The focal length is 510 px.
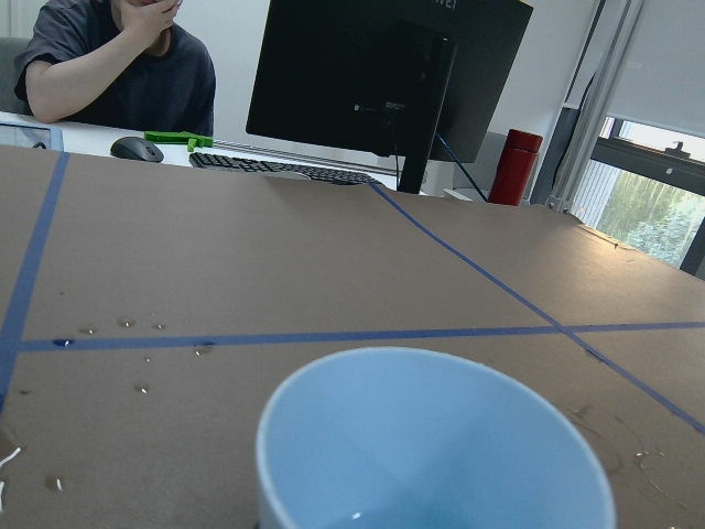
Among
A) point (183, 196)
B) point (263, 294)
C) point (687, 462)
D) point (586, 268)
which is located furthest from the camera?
point (586, 268)

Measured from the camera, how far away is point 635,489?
26.3 centimetres

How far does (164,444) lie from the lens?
22.1 cm

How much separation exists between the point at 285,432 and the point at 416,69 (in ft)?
2.649

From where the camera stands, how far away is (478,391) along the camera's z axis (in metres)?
0.176

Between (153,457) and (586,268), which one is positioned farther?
(586,268)

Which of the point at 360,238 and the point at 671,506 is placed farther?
the point at 360,238

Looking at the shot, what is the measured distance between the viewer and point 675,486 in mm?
273

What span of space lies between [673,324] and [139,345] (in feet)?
1.612

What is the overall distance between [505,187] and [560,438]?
33.11 inches

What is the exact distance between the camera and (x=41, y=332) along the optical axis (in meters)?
0.272

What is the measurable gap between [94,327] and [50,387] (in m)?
0.055

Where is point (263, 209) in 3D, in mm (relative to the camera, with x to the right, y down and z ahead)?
(-96, -57, 549)

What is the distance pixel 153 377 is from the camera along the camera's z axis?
26.0 centimetres

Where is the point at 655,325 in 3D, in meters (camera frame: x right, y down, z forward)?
(0.293, 0.061, 0.491)

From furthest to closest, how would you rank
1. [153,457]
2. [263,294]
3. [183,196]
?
[183,196] → [263,294] → [153,457]

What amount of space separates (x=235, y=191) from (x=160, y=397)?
374 millimetres

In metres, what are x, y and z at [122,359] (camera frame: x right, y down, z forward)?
(-0.120, 0.051, 0.266)

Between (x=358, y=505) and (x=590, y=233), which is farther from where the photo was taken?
(x=590, y=233)

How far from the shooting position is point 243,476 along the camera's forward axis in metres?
0.214

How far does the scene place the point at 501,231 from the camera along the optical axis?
693 millimetres

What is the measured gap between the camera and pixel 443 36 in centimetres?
79.2

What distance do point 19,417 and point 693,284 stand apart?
2.417 ft
